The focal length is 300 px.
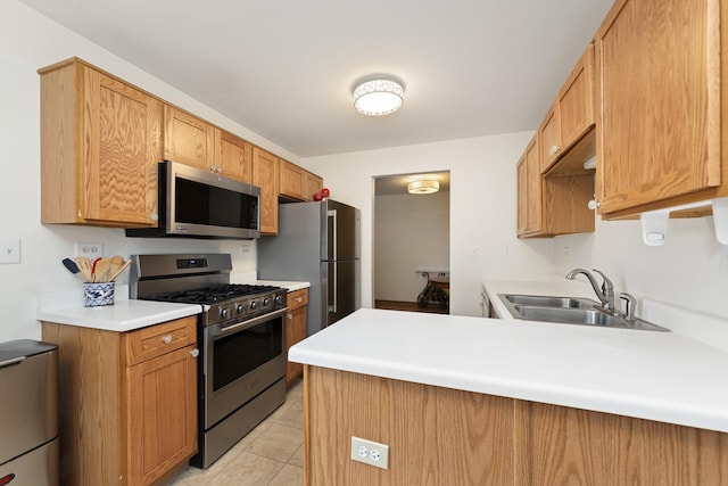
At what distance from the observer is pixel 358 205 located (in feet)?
11.9

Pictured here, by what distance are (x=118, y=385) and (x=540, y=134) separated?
2719 millimetres

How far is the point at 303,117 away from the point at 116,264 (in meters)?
1.83

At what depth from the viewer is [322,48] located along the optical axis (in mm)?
1768

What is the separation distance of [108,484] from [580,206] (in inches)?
120

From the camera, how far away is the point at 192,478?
5.20ft

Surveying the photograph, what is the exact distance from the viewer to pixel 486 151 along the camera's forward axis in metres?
3.17

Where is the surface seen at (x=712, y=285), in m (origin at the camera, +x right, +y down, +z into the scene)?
(1.18, 0.14, 1.01)

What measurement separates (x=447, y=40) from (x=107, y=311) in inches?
91.4

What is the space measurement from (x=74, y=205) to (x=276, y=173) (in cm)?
158

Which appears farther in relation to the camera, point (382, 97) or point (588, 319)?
point (382, 97)

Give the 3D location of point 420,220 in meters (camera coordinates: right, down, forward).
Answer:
(1.18, -0.48, 6.27)

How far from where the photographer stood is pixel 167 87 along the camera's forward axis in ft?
7.11

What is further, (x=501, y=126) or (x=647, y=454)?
(x=501, y=126)

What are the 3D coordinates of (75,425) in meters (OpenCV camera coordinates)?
(-1.36, 0.86, 1.41)

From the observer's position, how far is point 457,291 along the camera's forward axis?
323 cm

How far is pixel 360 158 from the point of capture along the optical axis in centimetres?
364

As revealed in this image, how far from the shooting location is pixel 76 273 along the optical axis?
161 centimetres

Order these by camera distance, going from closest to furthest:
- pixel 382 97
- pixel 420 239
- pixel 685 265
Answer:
pixel 685 265 → pixel 382 97 → pixel 420 239

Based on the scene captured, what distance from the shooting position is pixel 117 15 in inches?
59.9

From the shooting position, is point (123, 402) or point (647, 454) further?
point (123, 402)

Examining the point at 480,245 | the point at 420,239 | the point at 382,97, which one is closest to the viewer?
the point at 382,97

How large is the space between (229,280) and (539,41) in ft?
9.07
